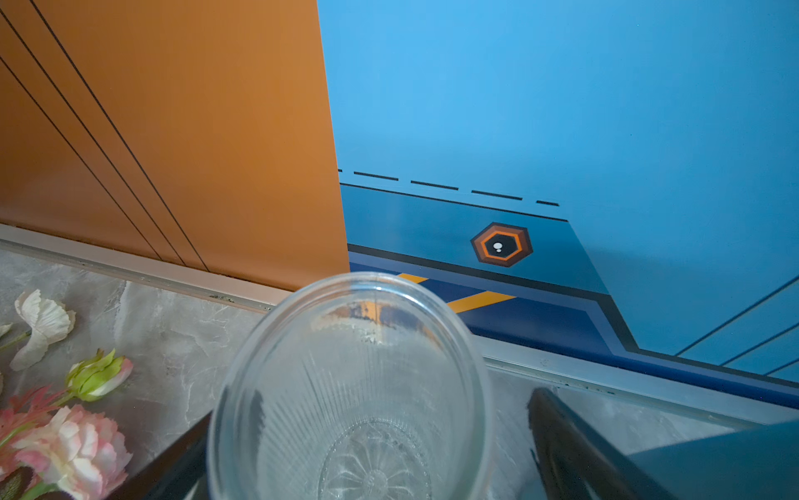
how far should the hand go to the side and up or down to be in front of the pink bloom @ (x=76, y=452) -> 19.5 cm left, 10.2 cm down
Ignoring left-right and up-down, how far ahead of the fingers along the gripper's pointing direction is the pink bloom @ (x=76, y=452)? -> 4.1 cm
